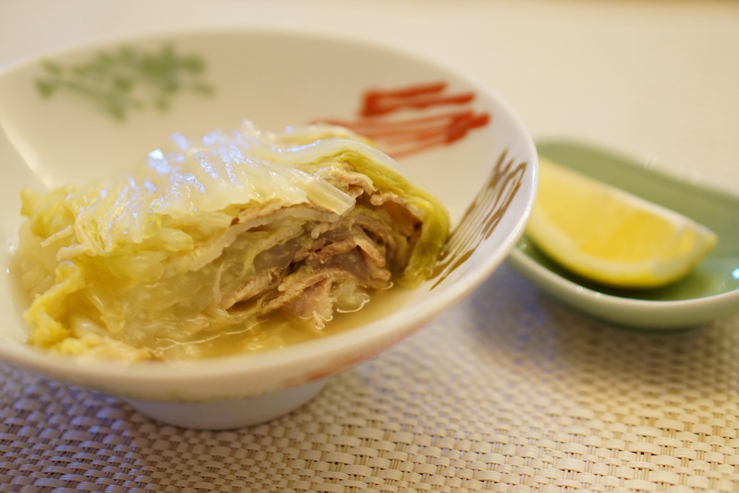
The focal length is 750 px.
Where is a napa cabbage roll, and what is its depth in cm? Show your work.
Position in the image: (224, 246)
Edges: (20, 282), (440, 205)
Apparent size = sqrt((440 - 20)**2 + (282 - 205)**2) = 427 px
Real size ~ 9.9 cm
Distance = focal length * real size / apparent size = 750 * 9.9 / 427 = 17.4 cm
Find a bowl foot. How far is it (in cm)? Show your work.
Position in the image: (229, 409)
Edges: (133, 407), (319, 391)
Apparent size = sqrt((319 - 133)**2 + (407 - 391)**2) = 187 px
Real size ~ 4.3 cm
Distance = focal length * real size / apparent size = 750 * 4.3 / 187 = 17.2 cm
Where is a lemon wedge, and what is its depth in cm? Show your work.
Position in the image: (612, 231)
Edges: (534, 205), (698, 261)
Apparent size = sqrt((698 - 534)**2 + (261 - 205)**2) = 173 px
Real size ~ 5.3 cm
Distance = focal length * real size / apparent size = 750 * 5.3 / 173 = 23.0 cm
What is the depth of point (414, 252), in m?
0.189
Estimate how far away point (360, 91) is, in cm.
24.9
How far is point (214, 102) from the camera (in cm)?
24.9
